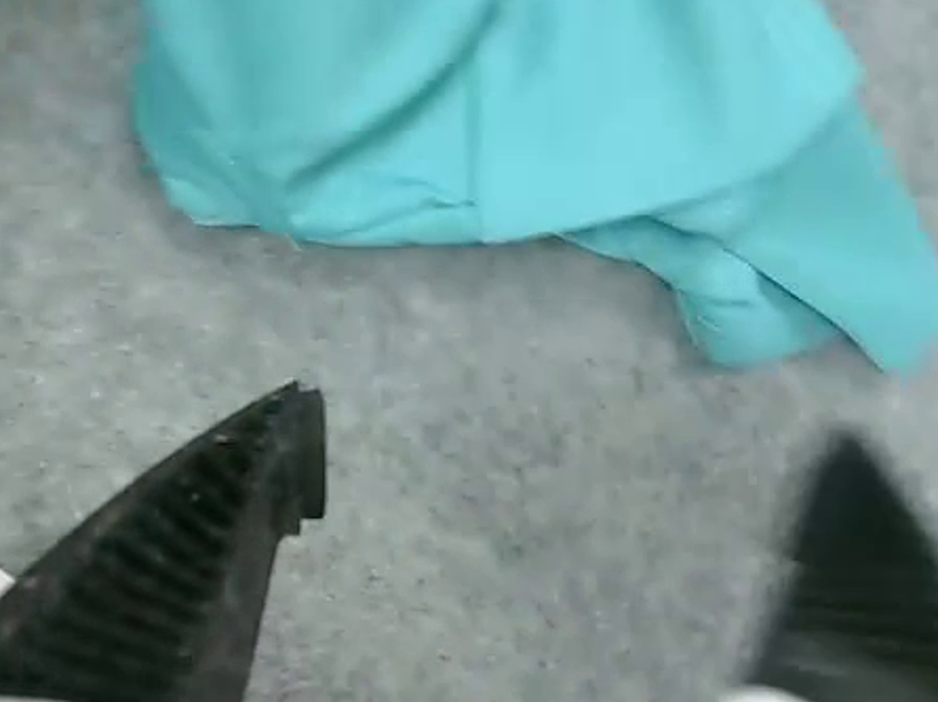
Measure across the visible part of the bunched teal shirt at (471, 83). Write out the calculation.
Real size ≈ 17.4 cm
Edges: (135, 83), (858, 83)
Size in pixels = 858 - 135 = 723 px
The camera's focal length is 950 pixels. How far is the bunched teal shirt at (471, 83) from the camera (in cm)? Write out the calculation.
Depth = focal length · real size / size in pixels = 950 · 17.4 / 723 = 22.9 cm
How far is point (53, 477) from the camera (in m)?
0.221
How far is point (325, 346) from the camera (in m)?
0.232
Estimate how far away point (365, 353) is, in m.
0.235
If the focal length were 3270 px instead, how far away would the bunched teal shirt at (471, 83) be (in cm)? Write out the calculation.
Depth = focal length · real size / size in pixels = 3270 · 17.4 / 723 = 78.7 cm
